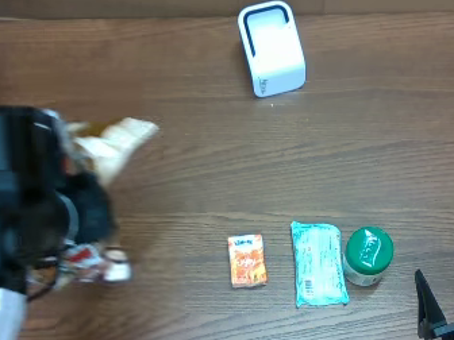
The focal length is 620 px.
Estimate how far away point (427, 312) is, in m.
0.70
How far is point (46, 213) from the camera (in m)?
0.52
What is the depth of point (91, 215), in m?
0.59
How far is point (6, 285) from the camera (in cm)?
42.0
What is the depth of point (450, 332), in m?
0.69
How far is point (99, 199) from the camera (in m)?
0.59
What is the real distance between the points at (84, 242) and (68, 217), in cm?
4.6
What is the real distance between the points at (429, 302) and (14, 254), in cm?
46.0
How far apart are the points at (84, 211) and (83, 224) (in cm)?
1.3
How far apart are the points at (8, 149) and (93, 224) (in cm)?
14.1
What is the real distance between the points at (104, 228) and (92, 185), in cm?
4.3
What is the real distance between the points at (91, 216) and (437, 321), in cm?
38.8
